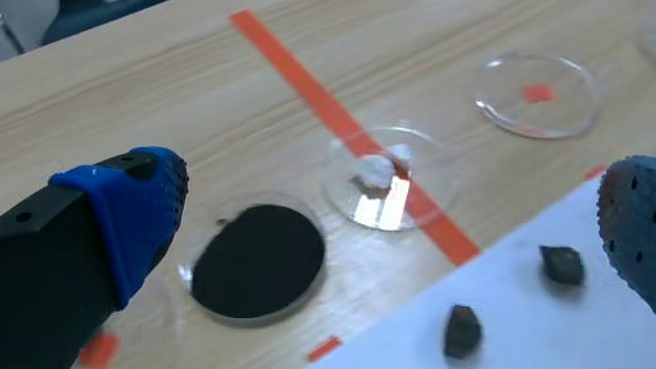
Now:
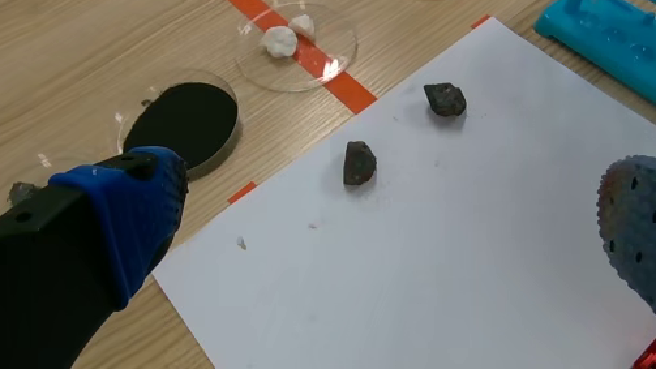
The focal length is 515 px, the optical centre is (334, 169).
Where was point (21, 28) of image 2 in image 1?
[99, 119]
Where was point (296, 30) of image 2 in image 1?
[392, 160]
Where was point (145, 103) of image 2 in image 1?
[221, 223]
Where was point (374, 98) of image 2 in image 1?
[478, 249]
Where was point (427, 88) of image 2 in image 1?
[544, 249]
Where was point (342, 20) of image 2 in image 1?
[441, 152]
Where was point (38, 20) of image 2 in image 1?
[117, 112]
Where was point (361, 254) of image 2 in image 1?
out of view
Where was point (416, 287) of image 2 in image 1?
out of view
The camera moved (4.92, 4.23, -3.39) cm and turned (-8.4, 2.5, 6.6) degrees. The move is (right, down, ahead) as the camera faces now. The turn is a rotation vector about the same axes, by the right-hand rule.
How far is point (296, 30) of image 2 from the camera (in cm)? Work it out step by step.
In image 1: (392, 160)
Lens distortion: small
With the camera's turn undone = (392, 160) rotated by (8.4, -2.5, -6.6) degrees = (364, 79)
Disparity in x = 364 - 296 = 68 px
Pixels from centre = 364 - 334 = 30 px
Depth = (focal length × move right - pixels from centre × move ahead) / disparity = (515 × 4.92 - 30 × (-3.39)) / 68 = (2533.8 - (-101.7)) / 68 = 2635.5 / 68 = 38.8 cm
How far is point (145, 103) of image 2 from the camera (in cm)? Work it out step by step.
In image 1: (221, 223)
Lens distortion: small
With the camera's turn undone = (221, 223) rotated by (8.4, -2.5, -6.6) degrees = (201, 162)
Disparity in y = 162 - 103 = 59 px
Pixels from centre = 162 - 169 = -7 px
Depth = (focal length × move down - pixels from centre × move ahead) / disparity = (515 × 4.23 - (-7) × (-3.39)) / 59 = (2178.45 - 23.73) / 59 = 2154.72 / 59 = 36.5 cm
